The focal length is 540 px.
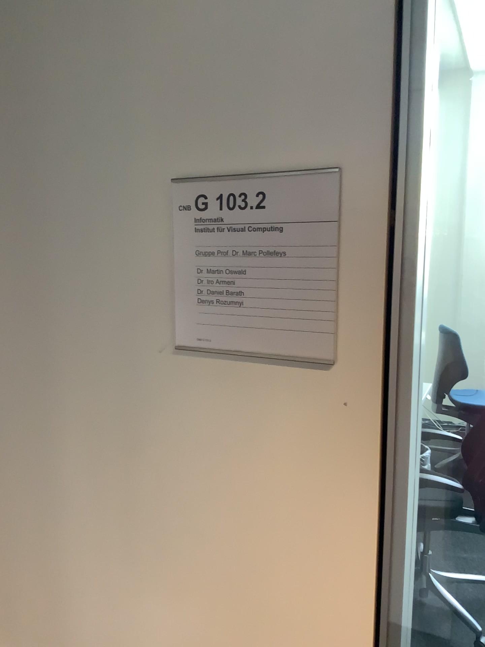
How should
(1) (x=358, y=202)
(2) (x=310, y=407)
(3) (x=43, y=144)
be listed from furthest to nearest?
(3) (x=43, y=144)
(2) (x=310, y=407)
(1) (x=358, y=202)

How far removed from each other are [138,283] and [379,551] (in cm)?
44

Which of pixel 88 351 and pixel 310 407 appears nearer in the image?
pixel 310 407

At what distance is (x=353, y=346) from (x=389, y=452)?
124mm

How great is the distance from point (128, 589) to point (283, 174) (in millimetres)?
625

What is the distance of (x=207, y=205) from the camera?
25.8 inches

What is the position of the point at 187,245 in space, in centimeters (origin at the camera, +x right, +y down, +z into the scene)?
(-7, -9, 68)

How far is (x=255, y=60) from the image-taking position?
1.98ft

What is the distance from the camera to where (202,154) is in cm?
65

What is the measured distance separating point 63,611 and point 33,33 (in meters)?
0.87

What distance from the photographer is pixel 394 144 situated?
56cm

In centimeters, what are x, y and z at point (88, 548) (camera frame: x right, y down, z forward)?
(-23, 35, 82)

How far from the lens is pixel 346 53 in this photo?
0.57 m

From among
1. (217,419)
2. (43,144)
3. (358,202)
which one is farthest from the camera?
(43,144)

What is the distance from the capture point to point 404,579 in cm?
63

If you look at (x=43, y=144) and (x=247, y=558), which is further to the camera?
(x=43, y=144)

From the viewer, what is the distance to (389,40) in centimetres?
55

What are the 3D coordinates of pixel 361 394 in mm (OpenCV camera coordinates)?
(134, 87, 606)

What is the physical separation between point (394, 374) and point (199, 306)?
0.25m

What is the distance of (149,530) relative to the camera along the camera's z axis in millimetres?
761

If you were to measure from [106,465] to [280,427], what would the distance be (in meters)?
0.29

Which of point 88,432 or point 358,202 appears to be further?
point 88,432

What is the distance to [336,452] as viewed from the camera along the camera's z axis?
62 centimetres
